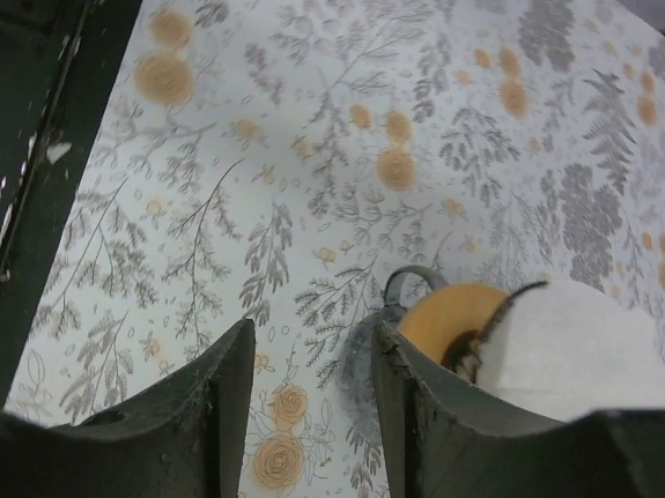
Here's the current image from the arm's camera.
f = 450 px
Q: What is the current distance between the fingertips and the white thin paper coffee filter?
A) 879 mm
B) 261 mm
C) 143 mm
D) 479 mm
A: C) 143 mm
